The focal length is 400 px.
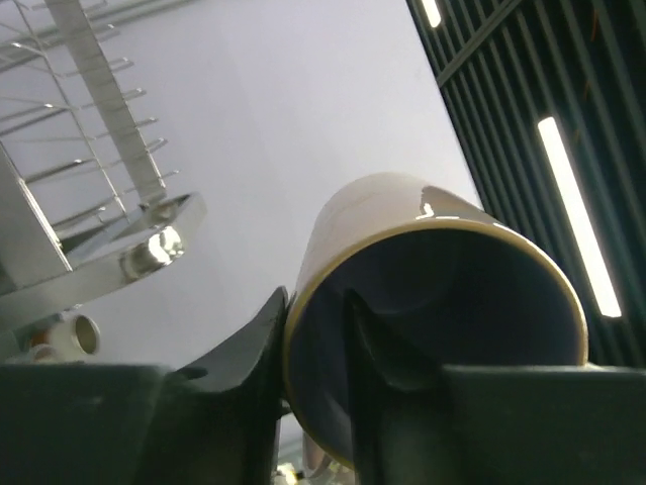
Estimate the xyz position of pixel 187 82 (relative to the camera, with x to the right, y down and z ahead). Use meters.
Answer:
(-0.296, -0.351, 0.865)

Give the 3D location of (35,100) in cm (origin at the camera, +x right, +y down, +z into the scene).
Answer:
(-60.9, -30.1, 83.5)

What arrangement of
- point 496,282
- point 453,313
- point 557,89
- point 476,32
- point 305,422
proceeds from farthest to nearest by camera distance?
1. point 476,32
2. point 557,89
3. point 453,313
4. point 496,282
5. point 305,422

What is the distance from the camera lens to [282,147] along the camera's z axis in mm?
884

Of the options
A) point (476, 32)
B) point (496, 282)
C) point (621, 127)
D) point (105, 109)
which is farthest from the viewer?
point (476, 32)

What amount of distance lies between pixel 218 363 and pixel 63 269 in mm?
176

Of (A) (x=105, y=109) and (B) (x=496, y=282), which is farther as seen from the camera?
(A) (x=105, y=109)

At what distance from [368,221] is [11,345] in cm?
74.5

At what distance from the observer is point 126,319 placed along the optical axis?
85.8 centimetres

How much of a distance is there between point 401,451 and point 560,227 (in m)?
2.712

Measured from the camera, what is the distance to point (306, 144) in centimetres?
88.9

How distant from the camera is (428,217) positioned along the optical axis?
0.108 metres

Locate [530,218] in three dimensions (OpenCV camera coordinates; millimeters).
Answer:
(1364, -156, 2594)

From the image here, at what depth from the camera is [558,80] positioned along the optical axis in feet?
6.834

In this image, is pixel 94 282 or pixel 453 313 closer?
pixel 453 313

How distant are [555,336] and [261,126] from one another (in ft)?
2.734

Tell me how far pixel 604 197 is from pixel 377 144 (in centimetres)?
170.4

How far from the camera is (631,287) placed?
2.085m

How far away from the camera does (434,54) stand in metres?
2.894

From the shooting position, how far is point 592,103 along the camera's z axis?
1.930 meters

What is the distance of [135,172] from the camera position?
0.427 meters

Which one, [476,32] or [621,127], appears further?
[476,32]

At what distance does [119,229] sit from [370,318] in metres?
0.278
